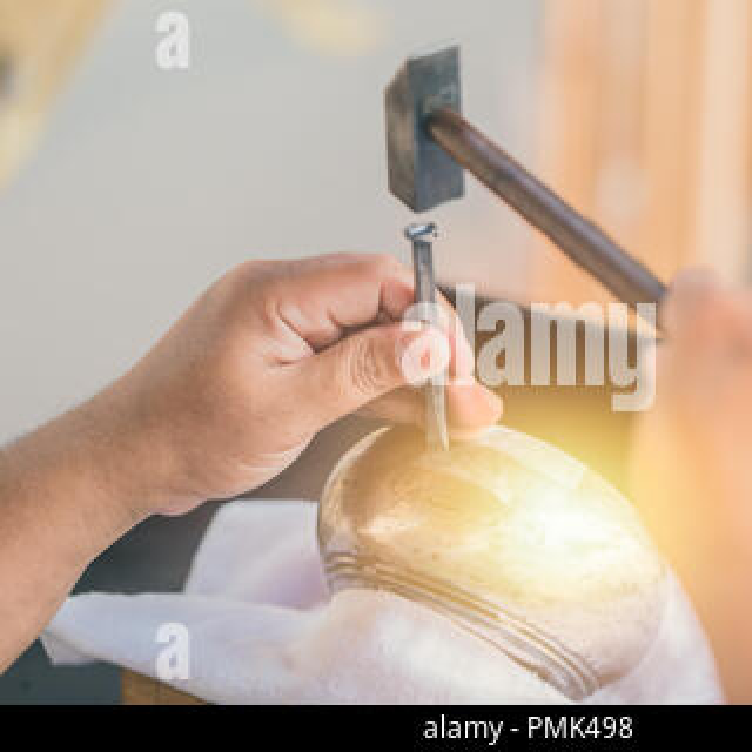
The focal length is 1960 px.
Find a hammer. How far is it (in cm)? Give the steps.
Location: (466, 146)
Edges: (386, 92), (659, 301)
Size in pixels = sqrt((659 - 386)**2 + (301 - 92)**2) = 344 px
Actual size ~ 13.6 cm
Depth = focal length * actual size / size in pixels = 1960 * 13.6 / 344 = 77.5 cm
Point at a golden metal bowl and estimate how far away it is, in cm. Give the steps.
Location: (499, 548)
Edges: (332, 473), (659, 619)
Size in pixels = sqrt((659 - 332)**2 + (619 - 473)**2) = 358 px
Actual size ~ 14.3 cm
Depth = focal length * actual size / size in pixels = 1960 * 14.3 / 358 = 78.3 cm
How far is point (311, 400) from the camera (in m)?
0.86
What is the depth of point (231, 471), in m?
0.91
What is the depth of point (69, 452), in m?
0.90
